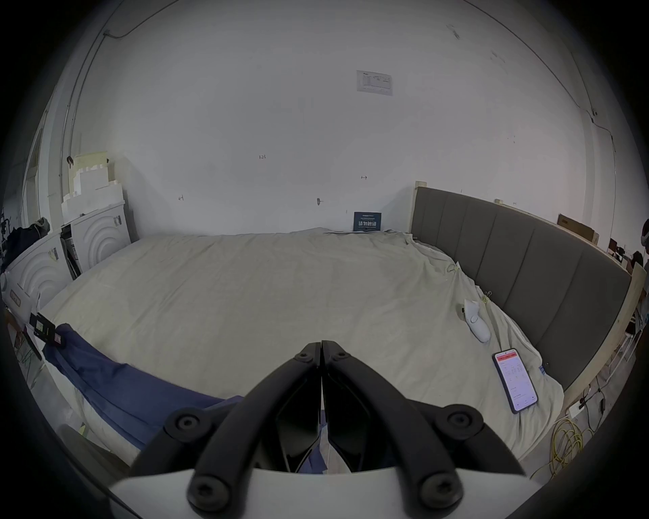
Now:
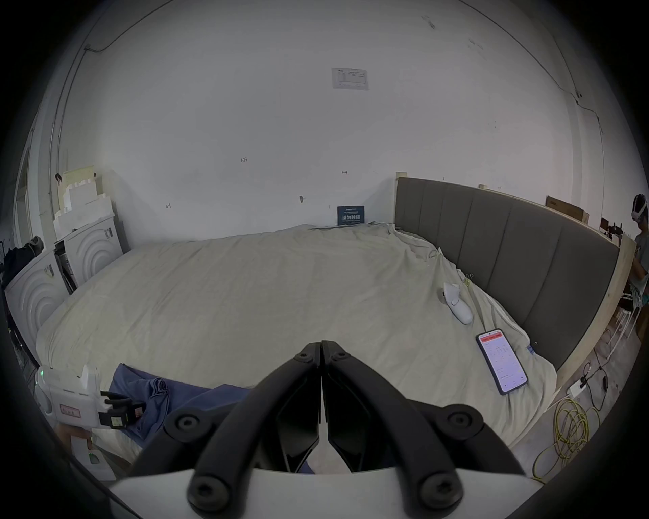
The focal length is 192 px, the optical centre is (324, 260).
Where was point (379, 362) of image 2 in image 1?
[400, 378]
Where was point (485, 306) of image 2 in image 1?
[502, 326]
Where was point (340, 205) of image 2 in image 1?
[357, 211]
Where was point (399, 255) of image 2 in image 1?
[417, 267]
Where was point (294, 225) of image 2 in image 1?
[309, 228]
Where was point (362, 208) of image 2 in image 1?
[379, 215]
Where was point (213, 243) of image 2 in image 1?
[225, 240]
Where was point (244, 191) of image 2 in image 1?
[260, 189]
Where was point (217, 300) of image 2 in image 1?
[230, 302]
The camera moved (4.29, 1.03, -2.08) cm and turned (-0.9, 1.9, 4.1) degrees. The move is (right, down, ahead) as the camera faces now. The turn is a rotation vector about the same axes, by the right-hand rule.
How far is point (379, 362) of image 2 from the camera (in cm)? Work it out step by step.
Match in image 1: (400, 378)
Lens distortion: too large to triangulate
Depth ≈ 33.4 cm
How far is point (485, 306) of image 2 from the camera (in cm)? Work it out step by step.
Match in image 1: (502, 326)
Lens distortion: too large to triangulate
Depth ≈ 38.5 cm
